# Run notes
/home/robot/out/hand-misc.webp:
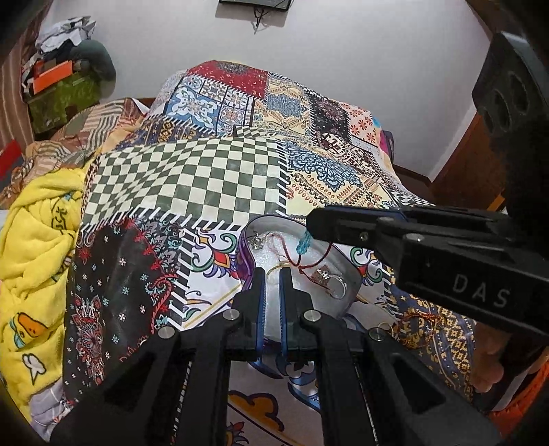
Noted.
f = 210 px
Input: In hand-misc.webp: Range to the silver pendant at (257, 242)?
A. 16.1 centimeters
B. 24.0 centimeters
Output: A
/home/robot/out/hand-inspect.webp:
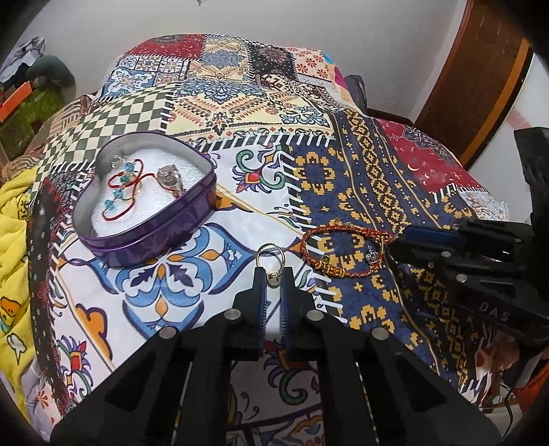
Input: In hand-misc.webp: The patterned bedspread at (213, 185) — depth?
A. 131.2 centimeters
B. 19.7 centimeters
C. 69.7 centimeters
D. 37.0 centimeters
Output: B
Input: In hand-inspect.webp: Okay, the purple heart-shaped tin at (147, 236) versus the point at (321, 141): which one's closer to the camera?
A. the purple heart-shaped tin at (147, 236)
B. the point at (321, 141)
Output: A
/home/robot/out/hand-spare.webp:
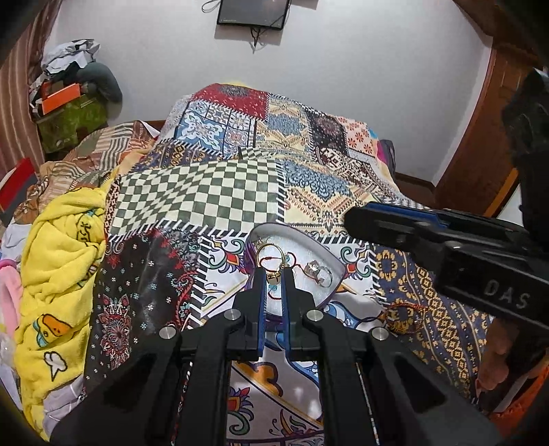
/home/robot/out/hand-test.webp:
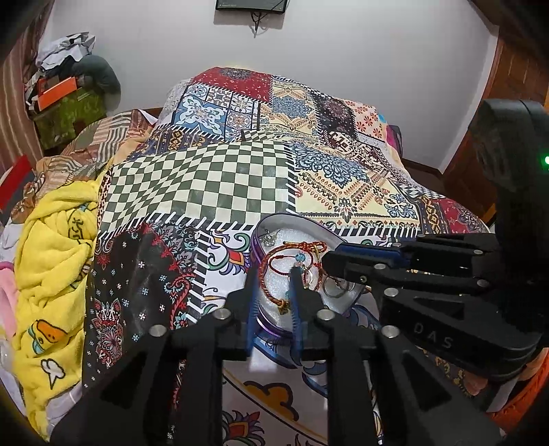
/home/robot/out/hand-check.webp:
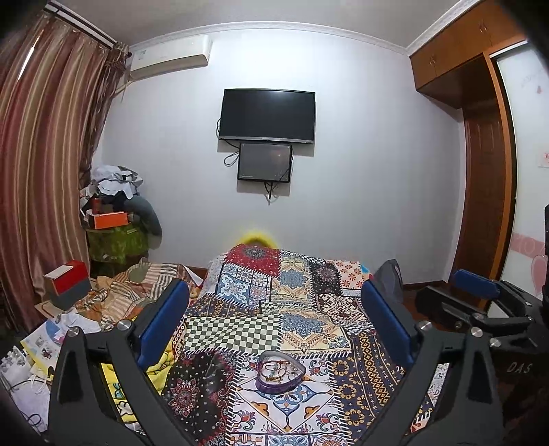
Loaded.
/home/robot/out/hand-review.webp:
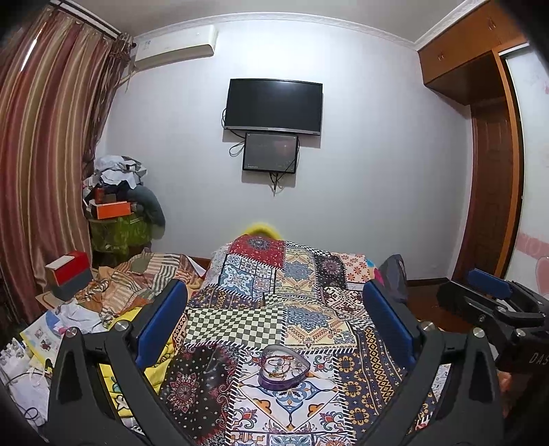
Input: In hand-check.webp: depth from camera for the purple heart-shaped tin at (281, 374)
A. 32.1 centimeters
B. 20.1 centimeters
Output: A
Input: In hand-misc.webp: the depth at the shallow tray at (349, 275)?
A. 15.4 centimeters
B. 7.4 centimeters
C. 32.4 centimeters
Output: A
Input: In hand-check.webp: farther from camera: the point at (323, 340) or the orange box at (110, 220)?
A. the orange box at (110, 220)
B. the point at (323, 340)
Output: A
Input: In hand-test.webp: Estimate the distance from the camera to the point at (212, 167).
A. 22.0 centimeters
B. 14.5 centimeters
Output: A
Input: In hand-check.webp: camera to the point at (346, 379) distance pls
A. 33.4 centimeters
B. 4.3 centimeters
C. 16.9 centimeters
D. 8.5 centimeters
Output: A
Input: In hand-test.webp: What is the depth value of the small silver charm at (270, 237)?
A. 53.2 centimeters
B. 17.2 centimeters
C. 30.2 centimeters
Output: B
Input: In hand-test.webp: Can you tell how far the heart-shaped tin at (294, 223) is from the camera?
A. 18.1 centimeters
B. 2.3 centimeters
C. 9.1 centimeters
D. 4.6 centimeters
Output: A
